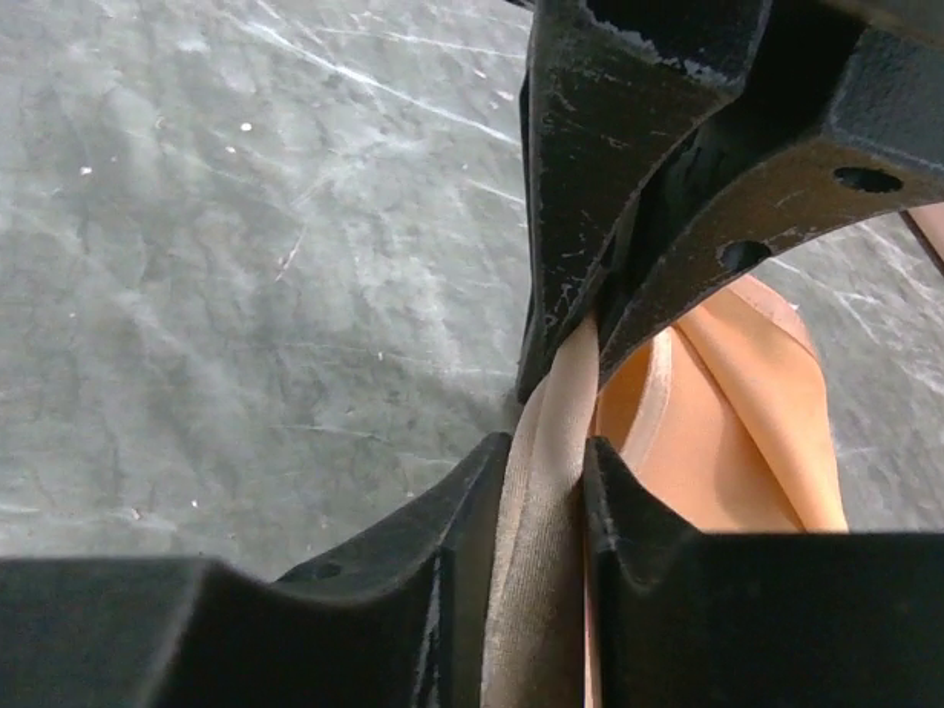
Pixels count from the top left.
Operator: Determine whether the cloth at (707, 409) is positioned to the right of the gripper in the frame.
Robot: Yes
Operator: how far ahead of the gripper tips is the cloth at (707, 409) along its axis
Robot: 1.5 inches in the pointing direction.
